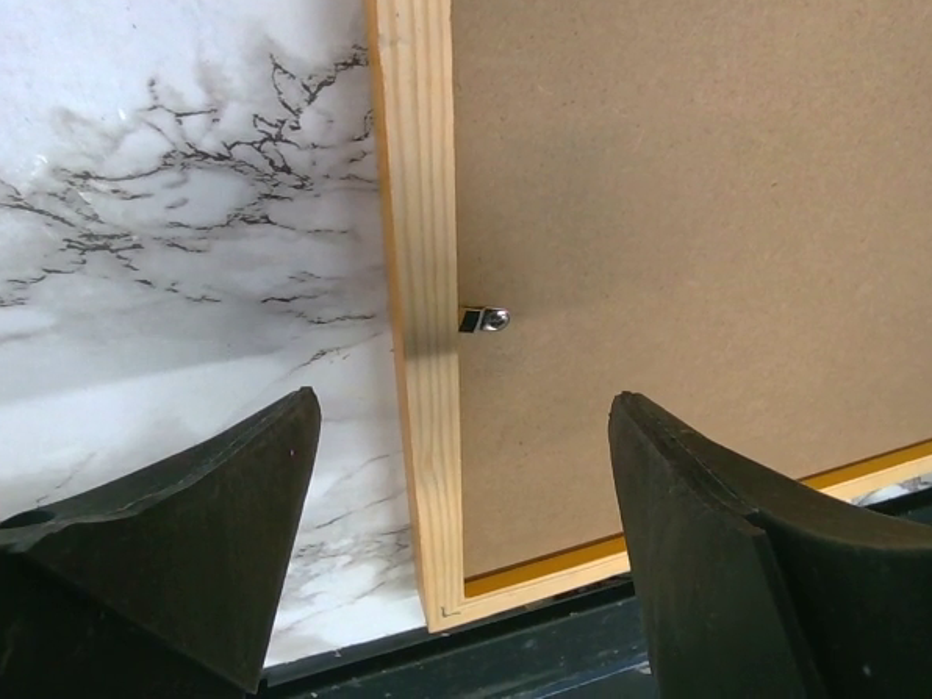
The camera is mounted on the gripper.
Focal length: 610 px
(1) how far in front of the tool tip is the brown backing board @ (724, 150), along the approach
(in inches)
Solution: The brown backing board @ (724, 150): 2.8in.
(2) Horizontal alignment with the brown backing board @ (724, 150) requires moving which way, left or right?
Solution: From what I can see, right.
